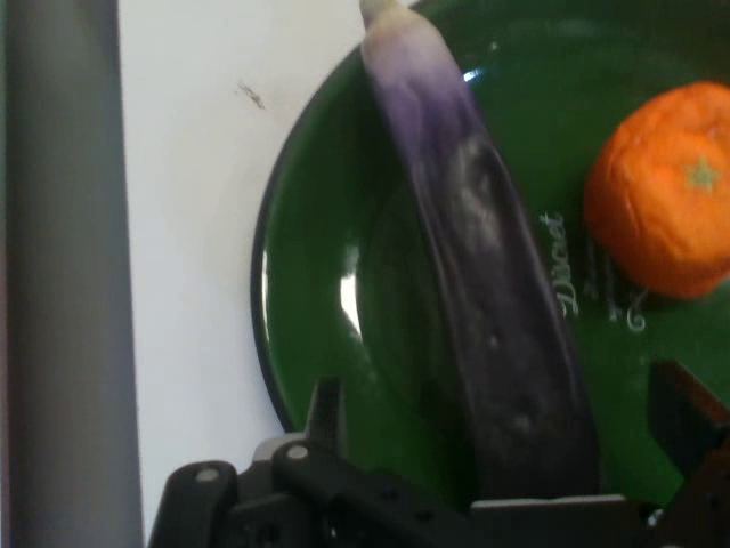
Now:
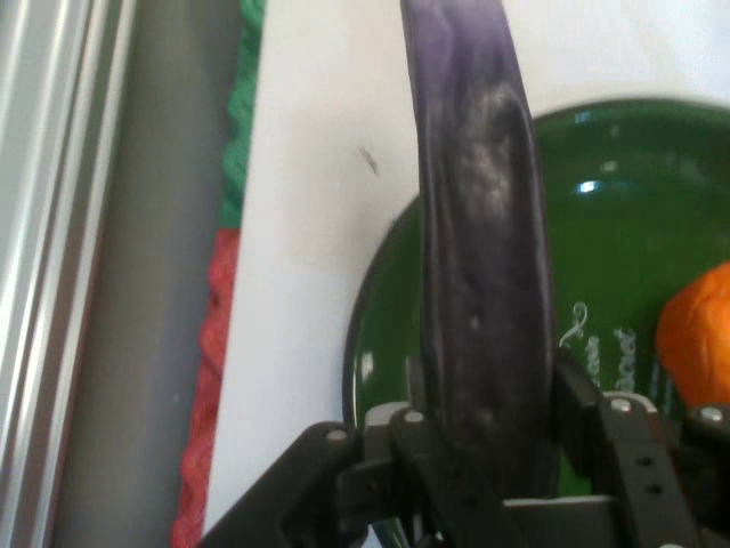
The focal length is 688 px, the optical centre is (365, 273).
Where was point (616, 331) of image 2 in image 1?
[542, 218]
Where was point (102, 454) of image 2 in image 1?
[60, 478]
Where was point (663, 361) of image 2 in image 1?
[596, 237]
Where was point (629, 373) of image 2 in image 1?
[563, 259]
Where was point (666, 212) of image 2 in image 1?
[571, 79]
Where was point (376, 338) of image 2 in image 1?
[287, 277]
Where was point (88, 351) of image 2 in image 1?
[21, 373]
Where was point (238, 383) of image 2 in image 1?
[156, 361]
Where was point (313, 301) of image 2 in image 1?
[219, 258]
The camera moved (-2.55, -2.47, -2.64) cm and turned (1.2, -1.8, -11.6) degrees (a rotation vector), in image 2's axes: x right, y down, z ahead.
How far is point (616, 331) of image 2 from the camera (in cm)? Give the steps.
Match in image 1: (542, 218)
Lens distortion: small
Corrected for the turn = (542, 218) rotated by (-1.2, 1.8, 11.6) degrees = (571, 271)
Parallax in y = 271 - 331 = -60 px
Pixels from centre = 271 - 273 = -2 px
Depth = (focal length * move down - pixels from centre * move ahead) / parallax = (688 * (-2.47) - (-2) * (-2.64)) / (-60) = (-1699.36 - 5.28) / (-60) = -1704.64 / (-60) = 28.4 cm
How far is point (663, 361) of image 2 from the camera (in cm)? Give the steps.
Match in image 1: (596, 237)
Lens distortion: small
Corrected for the turn = (596, 237) rotated by (-1.2, 1.8, 11.6) degrees = (621, 301)
Parallax in y = 301 - 361 = -60 px
Pixels from centre = 301 - 273 = 28 px
Depth = (focal length * move down - pixels from centre * move ahead) / parallax = (688 * (-2.47) - 28 * (-2.64)) / (-60) = (-1699.36 - (-73.92)) / (-60) = -1625.44 / (-60) = 27.1 cm
